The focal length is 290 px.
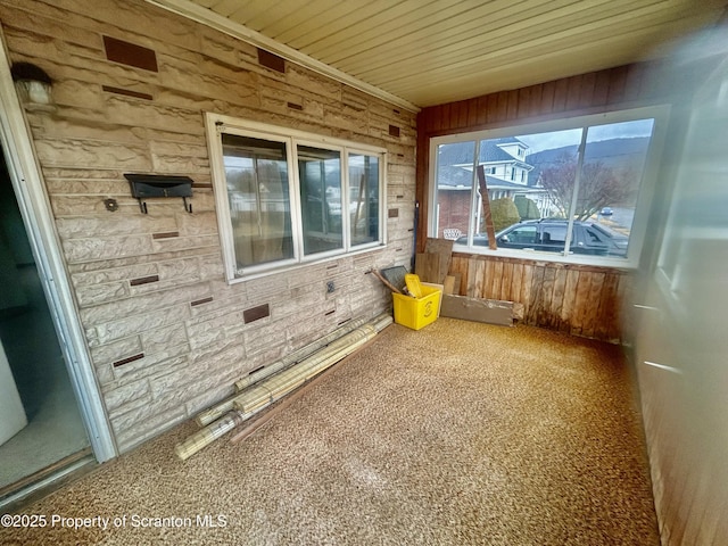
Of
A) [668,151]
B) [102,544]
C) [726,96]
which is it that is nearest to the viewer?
[102,544]

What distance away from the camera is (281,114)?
7.23ft

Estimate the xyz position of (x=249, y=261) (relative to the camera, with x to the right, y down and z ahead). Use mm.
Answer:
(-884, -92, 2213)

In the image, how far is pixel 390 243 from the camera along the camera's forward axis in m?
3.63

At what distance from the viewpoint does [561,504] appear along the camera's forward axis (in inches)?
55.3

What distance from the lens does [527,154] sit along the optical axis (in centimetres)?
317

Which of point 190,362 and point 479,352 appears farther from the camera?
point 479,352

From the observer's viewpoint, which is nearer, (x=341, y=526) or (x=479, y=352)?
(x=341, y=526)

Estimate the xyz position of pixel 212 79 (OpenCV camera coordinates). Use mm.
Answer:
(-956, -1221, 1801)

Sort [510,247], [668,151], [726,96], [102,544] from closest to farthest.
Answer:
[102,544] → [726,96] → [668,151] → [510,247]

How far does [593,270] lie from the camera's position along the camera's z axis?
2973mm

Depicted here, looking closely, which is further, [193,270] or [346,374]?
[346,374]

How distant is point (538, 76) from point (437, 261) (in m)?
2.15

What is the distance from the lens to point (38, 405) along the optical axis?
2062mm

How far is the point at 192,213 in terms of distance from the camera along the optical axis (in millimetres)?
1801

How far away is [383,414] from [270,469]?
79 cm

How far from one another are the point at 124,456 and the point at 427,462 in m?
1.78

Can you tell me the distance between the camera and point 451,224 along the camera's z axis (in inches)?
150

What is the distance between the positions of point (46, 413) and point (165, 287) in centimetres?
136

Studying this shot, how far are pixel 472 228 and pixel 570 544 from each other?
118 inches

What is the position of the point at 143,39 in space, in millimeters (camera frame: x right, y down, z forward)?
(-1171, -1244, 1522)

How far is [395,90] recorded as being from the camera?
303 centimetres

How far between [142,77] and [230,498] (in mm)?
2258
